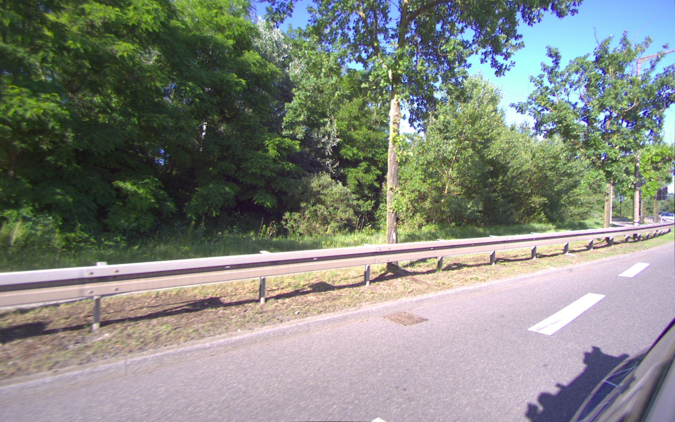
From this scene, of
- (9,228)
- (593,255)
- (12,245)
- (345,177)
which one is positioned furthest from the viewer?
(345,177)

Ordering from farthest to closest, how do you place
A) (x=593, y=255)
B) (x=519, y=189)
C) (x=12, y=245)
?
(x=519, y=189), (x=593, y=255), (x=12, y=245)

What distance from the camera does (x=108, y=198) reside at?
10.7 m

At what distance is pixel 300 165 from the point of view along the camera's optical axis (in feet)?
48.9

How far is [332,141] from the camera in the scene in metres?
16.0

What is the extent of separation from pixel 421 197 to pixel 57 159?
16070 millimetres

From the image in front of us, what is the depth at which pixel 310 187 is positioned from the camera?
13552 mm

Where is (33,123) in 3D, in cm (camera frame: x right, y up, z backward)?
(-688, 185, -802)

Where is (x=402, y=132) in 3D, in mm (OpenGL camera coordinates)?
(1428, 1469, -7154)

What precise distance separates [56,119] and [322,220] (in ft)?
30.6

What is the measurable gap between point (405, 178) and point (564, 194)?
40.9ft

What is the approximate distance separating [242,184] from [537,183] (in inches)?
742

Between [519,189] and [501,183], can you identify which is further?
[519,189]

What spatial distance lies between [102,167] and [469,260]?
12.4 m

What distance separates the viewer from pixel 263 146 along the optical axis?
13.1 meters

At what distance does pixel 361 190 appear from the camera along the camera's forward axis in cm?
1809

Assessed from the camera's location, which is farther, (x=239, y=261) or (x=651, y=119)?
(x=651, y=119)

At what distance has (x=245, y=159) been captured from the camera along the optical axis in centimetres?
1325

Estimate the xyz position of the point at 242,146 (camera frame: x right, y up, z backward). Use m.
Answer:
(-3.46, 2.22, -13.39)

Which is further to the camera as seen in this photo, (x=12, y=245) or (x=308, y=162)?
(x=308, y=162)

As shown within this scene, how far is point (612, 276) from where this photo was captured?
26.1 feet

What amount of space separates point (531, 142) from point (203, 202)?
19082mm

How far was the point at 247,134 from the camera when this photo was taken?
13.4 m
